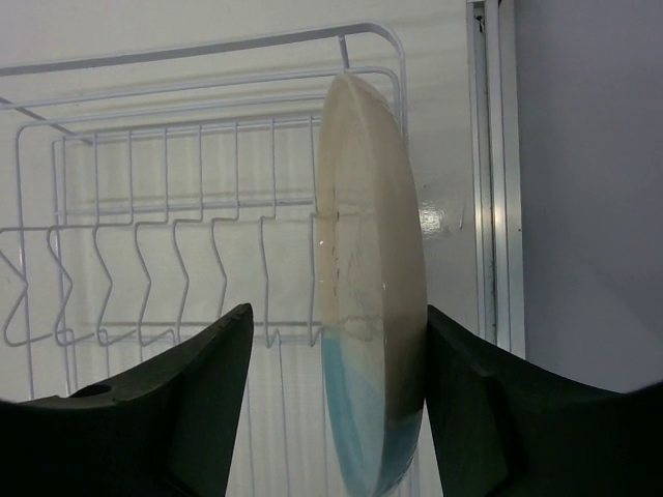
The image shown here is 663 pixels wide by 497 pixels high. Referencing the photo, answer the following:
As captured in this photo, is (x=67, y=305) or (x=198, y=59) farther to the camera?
(x=67, y=305)

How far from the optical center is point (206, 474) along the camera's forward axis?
0.318 feet

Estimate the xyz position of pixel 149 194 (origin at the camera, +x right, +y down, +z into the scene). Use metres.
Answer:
(-0.160, -0.049, 0.347)

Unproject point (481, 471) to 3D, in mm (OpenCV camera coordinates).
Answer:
(30, 45, 83)

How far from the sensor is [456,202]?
1.019 ft

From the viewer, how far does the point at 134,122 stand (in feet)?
1.136

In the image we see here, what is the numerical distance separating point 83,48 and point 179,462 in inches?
15.51

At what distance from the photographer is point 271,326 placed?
1.100 ft

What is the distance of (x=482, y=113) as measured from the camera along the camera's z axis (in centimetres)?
31.6

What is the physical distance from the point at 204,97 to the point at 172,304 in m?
0.177

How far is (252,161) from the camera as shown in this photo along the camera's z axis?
33.2cm

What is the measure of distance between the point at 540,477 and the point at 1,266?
46.1 centimetres

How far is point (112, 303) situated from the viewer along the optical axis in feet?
1.171

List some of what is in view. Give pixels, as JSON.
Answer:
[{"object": "cream-and-light-blue plate", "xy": [369, 280]}]

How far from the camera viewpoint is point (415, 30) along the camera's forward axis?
309mm

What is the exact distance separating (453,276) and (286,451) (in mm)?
198

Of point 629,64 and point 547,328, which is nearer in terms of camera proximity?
point 629,64

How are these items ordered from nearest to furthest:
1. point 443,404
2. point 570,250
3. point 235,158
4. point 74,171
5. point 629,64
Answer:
point 443,404
point 629,64
point 570,250
point 235,158
point 74,171
